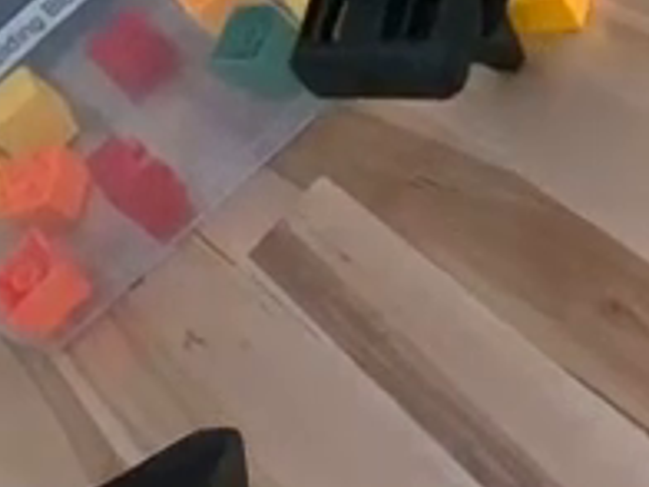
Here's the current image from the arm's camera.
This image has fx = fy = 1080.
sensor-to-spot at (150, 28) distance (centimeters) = 39
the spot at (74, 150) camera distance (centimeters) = 41
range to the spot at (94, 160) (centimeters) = 41
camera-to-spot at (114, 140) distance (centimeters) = 41
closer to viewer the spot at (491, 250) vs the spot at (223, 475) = spot at (223, 475)
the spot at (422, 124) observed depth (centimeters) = 42
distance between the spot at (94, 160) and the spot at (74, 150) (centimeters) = 1
